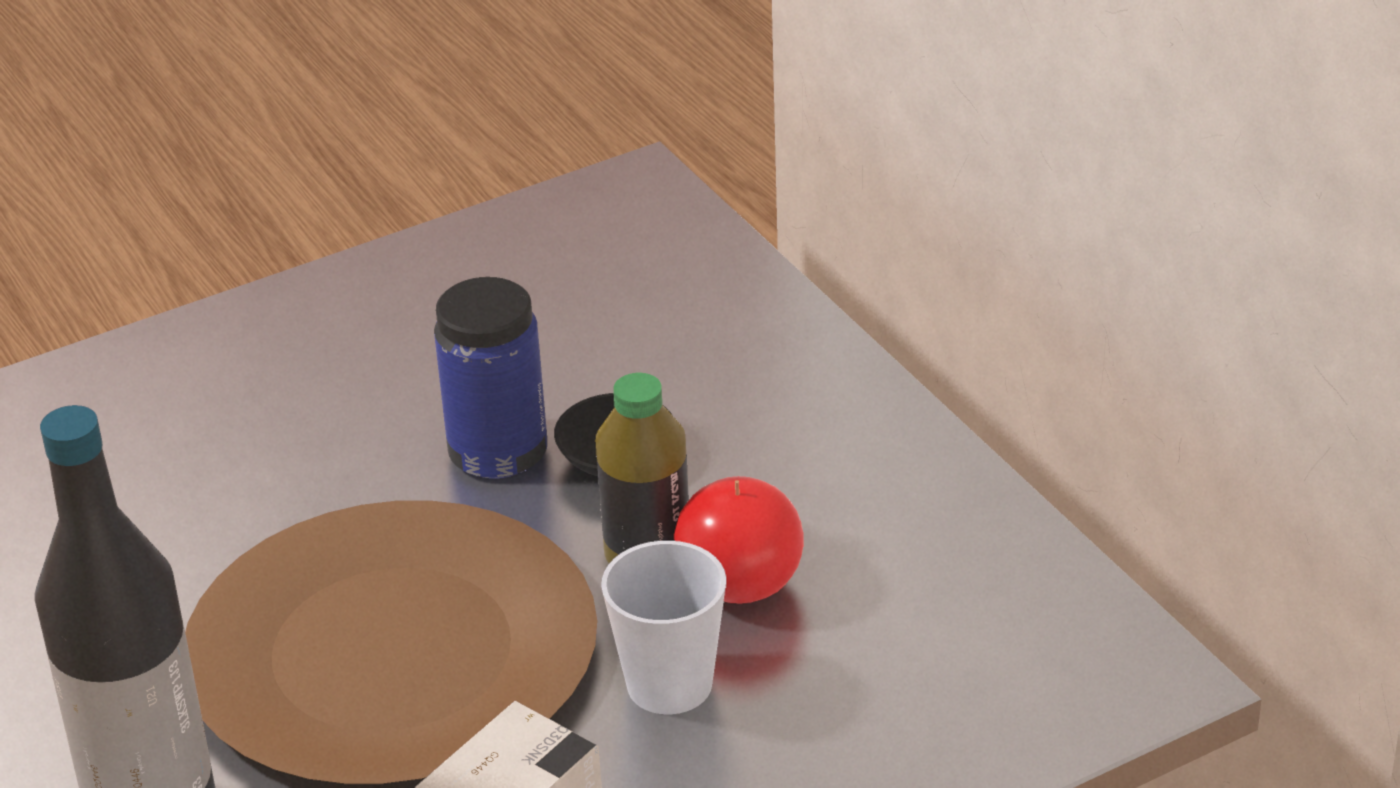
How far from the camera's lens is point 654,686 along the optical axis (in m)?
1.743

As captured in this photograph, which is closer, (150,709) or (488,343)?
(150,709)

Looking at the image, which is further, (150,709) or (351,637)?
(351,637)

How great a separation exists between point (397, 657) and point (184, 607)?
153 millimetres

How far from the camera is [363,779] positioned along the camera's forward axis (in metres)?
1.706

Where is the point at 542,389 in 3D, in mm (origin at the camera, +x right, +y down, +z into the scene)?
(-105, -3, 1931)

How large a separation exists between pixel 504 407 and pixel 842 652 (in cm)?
28.4

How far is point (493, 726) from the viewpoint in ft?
5.438

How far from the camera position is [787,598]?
1.840 m

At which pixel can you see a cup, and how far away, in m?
(666, 622), 1.701 m

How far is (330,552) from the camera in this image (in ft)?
6.153

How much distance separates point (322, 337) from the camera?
207.8 centimetres

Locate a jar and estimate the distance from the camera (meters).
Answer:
[490,377], 1.885 meters

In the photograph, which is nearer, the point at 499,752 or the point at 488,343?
the point at 499,752

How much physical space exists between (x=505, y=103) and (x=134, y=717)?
7.945 ft

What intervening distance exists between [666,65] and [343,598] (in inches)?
88.67

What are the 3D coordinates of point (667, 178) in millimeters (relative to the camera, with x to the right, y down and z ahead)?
(-25, -165, 2224)

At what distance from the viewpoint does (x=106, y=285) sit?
11.967ft

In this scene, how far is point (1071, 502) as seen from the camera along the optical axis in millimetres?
2113
